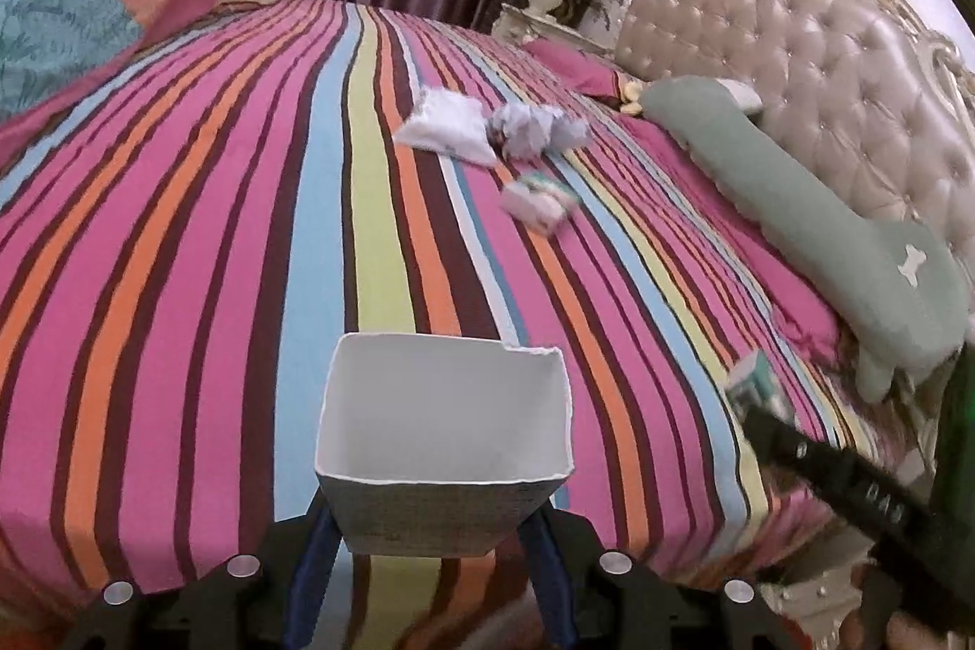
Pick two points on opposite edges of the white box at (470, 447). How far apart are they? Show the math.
Real size ≈ 4.8 cm
Opposite edges: (317, 441), (570, 452)
Size in the image = √((570 − 317)² + (452 − 441)²) = 253 px
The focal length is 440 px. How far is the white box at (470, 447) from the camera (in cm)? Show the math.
Depth = focal length × real size ÷ size in the image = 440 × 4.8 ÷ 253 = 8.3 cm
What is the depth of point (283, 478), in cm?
16.7
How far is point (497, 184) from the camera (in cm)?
35.6
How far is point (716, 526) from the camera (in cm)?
22.7
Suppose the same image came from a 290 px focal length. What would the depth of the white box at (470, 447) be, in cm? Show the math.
Depth = focal length × real size ÷ size in the image = 290 × 4.8 ÷ 253 = 5.5 cm
